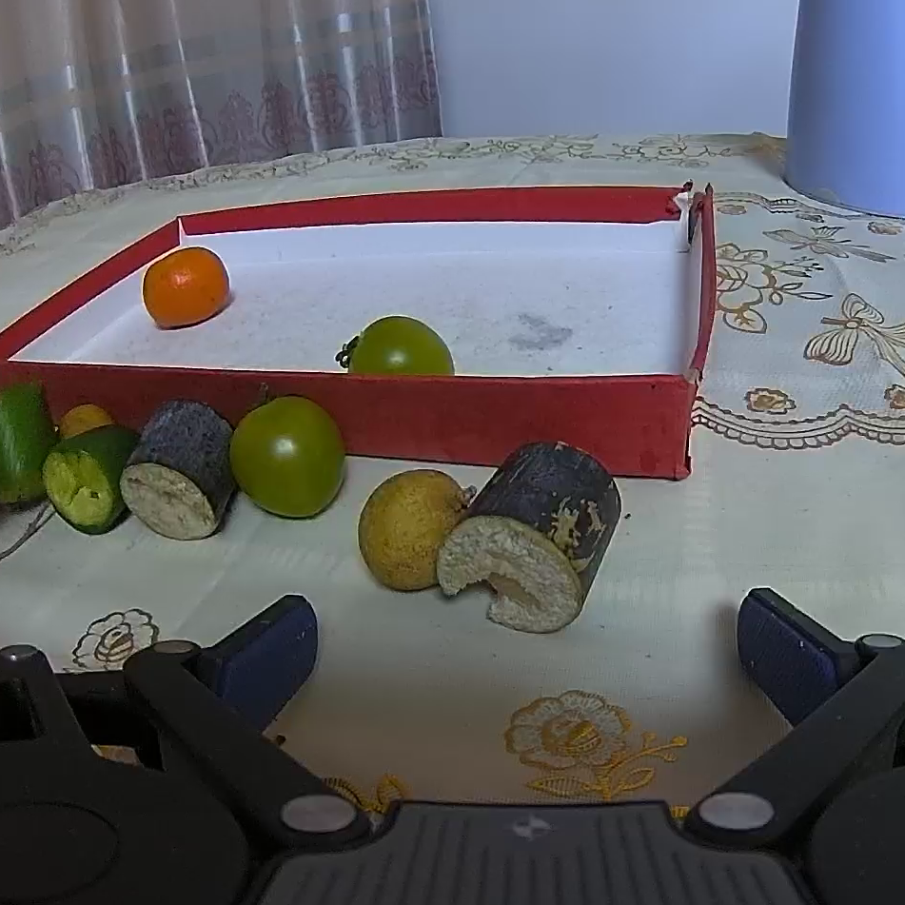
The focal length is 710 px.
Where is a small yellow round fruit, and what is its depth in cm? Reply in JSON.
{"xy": [410, 515], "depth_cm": 17.2}
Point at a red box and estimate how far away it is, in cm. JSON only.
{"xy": [569, 300], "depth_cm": 32.0}
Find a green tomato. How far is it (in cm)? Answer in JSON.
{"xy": [288, 446], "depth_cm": 19.5}
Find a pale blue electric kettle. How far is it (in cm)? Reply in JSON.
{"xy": [892, 128], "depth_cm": 40.1}
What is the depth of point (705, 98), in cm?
107.7
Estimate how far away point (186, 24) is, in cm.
91.1
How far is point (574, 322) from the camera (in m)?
0.303
